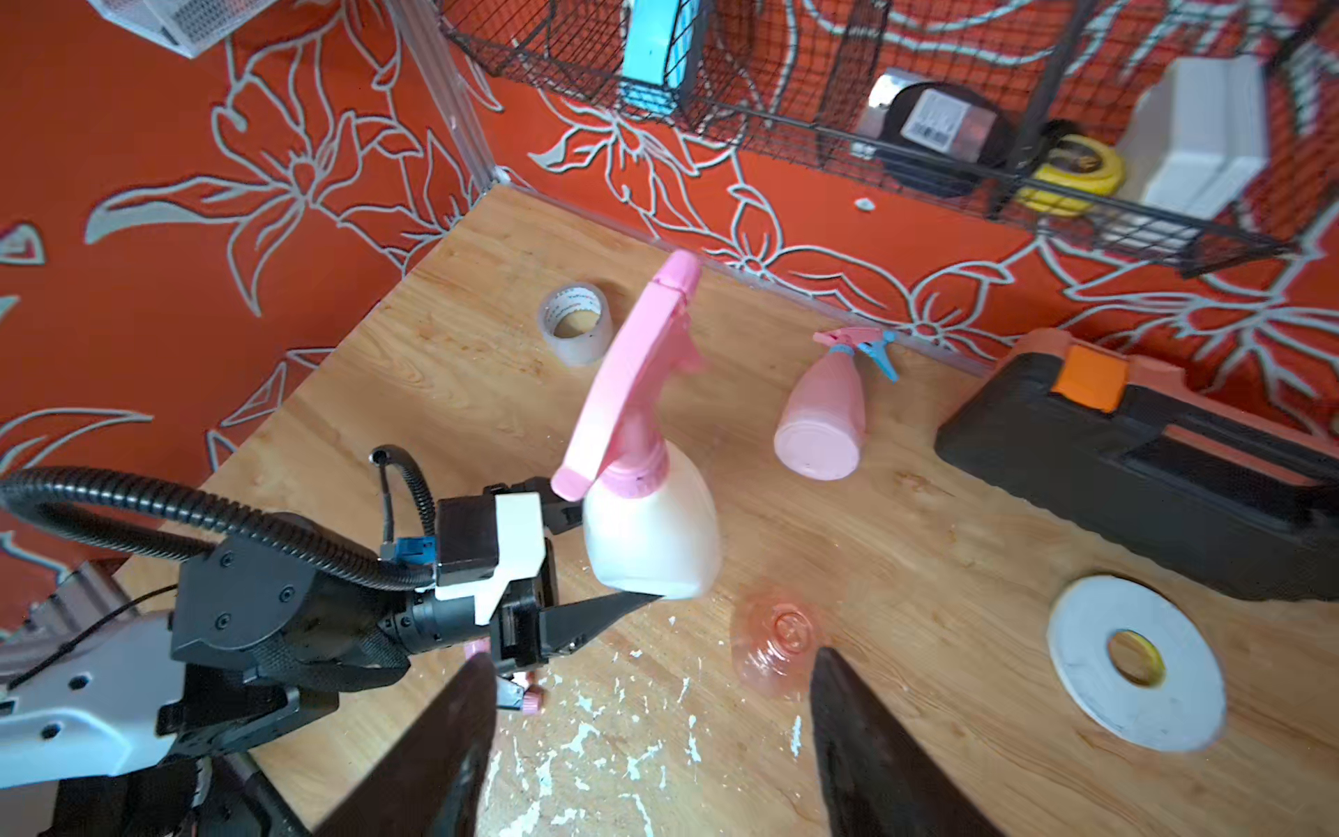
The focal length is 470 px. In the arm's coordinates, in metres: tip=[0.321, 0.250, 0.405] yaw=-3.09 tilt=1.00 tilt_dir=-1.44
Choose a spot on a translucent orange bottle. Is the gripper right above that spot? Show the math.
Translucent orange bottle: pixel (788, 642)
Where the gripper would land: (708, 697)
Error right in the image ≈ 0.078 m
Error up in the image ≈ 0.042 m
Image right, in the arm's axes = (cos(yaw), sin(yaw)) = (cos(-3.09), sin(-3.09)) = (-0.999, -0.052)
Image up, in the arm's axes = (-sin(yaw), cos(yaw)) = (0.052, -0.999)
Move = error right × image right + error up × image up = 0.078 × (-0.999, -0.052) + 0.042 × (0.052, -0.999) = (-0.076, -0.046) m
New position = tip + move = (0.321, 0.250) + (-0.076, -0.046) = (0.245, 0.204) m
Distance to move = √((-0.076)² + (-0.046)²) = 0.089 m
Lined up (within 0.02 m)? 0.089 ≥ 0.02, so no
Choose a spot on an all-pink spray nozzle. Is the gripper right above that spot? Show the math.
All-pink spray nozzle: pixel (639, 377)
Where the gripper would land: (708, 697)
Error right in the image ≈ -0.009 m
Error up in the image ≈ 0.083 m
Image right, in the arm's axes = (cos(yaw), sin(yaw)) = (cos(-3.09), sin(-3.09)) = (-0.999, -0.052)
Image up, in the arm's axes = (-sin(yaw), cos(yaw)) = (0.052, -0.999)
Move = error right × image right + error up × image up = -0.009 × (-0.999, -0.052) + 0.083 × (0.052, -0.999) = (0.013, -0.082) m
New position = tip + move = (0.321, 0.250) + (0.013, -0.082) = (0.334, 0.168) m
Distance to move = √(0.013² + (-0.082)²) = 0.083 m
Lined up (within 0.02 m)? 0.083 ≥ 0.02, so no
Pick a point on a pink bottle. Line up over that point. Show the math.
Pink bottle: pixel (821, 418)
Where the gripper would land: (708, 697)
Error right in the image ≈ 0.121 m
Error up in the image ≈ 0.214 m
Image right, in the arm's axes = (cos(yaw), sin(yaw)) = (cos(-3.09), sin(-3.09)) = (-0.999, -0.052)
Image up, in the arm's axes = (-sin(yaw), cos(yaw)) = (0.052, -0.999)
Move = error right × image right + error up × image up = 0.121 × (-0.999, -0.052) + 0.214 × (0.052, -0.999) = (-0.110, -0.220) m
New position = tip + move = (0.321, 0.250) + (-0.110, -0.220) = (0.211, 0.030) m
Distance to move = √((-0.110)² + (-0.220)²) = 0.246 m
Lined up before the move (within 0.02 m)? 0.246 ≥ 0.02, so no
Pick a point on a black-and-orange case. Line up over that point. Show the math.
Black-and-orange case: pixel (1130, 448)
Where the gripper would land: (708, 697)
Error right in the image ≈ 0.312 m
Error up in the image ≈ 0.142 m
Image right, in the arm's axes = (cos(yaw), sin(yaw)) = (cos(-3.09), sin(-3.09)) = (-0.999, -0.052)
Image up, in the arm's axes = (-sin(yaw), cos(yaw)) = (0.052, -0.999)
Move = error right × image right + error up × image up = 0.312 × (-0.999, -0.052) + 0.142 × (0.052, -0.999) = (-0.304, -0.158) m
New position = tip + move = (0.321, 0.250) + (-0.304, -0.158) = (0.017, 0.092) m
Distance to move = √((-0.304)² + (-0.158)²) = 0.343 m
Lined up before the move (within 0.02 m)? 0.343 ≥ 0.02, so no
